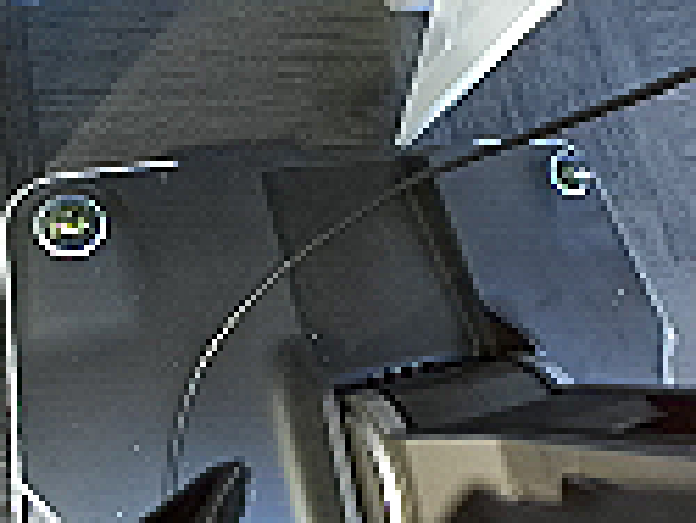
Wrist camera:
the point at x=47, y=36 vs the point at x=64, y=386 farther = The point at x=47, y=36.
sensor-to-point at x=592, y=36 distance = 118.7 cm.
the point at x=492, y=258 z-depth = 55.7 cm.
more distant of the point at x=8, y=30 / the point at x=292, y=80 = The point at x=292, y=80.
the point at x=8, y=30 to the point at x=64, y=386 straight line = 60.3 cm.
